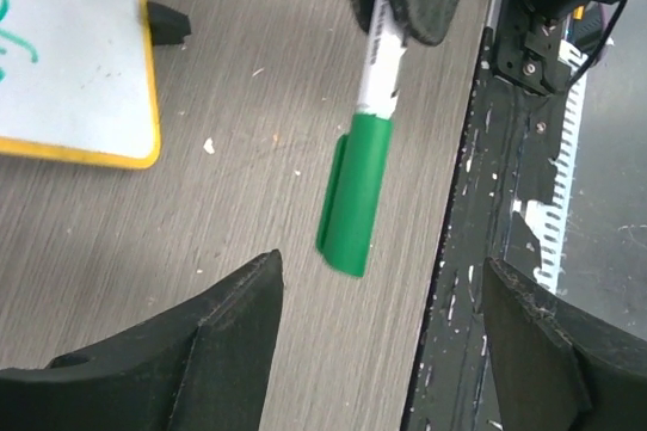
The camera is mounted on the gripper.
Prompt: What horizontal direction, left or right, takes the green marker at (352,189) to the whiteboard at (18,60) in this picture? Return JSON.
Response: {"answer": "left"}

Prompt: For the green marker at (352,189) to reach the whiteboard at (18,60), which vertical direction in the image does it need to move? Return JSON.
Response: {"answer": "up"}

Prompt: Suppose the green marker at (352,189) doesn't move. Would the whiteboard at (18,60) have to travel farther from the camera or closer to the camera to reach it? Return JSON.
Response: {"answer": "closer"}

